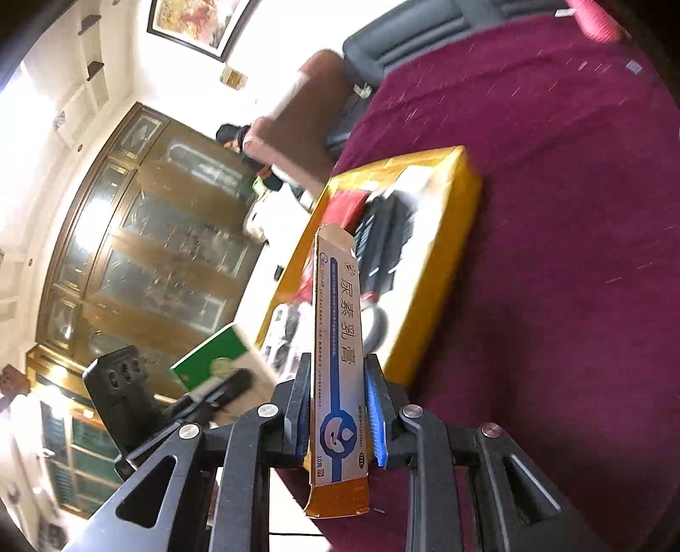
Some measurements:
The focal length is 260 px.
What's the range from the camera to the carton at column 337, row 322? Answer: 12.0 cm
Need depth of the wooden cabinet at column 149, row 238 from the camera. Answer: 244.0 cm
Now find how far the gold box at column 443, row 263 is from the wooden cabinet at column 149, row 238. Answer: 324.8 cm
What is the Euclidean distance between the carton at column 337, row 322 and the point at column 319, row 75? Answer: 173.3 cm
